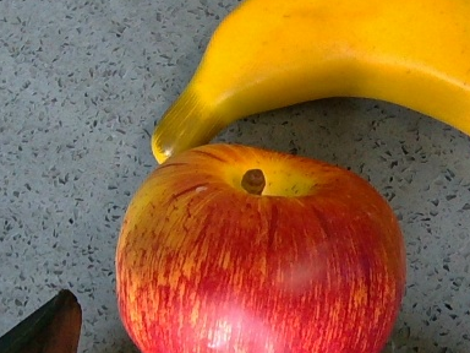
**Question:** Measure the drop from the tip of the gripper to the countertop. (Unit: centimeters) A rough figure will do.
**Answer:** 7 cm.

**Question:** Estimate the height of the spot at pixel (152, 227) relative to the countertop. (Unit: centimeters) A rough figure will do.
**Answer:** 7 cm.

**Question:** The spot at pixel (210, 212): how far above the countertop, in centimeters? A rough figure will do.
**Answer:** 7 cm.

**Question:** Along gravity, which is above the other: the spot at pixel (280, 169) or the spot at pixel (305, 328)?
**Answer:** The spot at pixel (305, 328).

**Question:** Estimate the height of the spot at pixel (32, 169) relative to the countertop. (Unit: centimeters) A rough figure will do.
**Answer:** 0 cm.

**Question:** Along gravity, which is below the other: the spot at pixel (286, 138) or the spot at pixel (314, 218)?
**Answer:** The spot at pixel (286, 138).

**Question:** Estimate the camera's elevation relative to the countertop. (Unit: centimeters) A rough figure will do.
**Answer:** 18 cm.

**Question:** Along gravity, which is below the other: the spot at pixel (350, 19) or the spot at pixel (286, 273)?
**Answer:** The spot at pixel (350, 19).

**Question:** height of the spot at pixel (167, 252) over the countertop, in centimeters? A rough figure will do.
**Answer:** 7 cm.

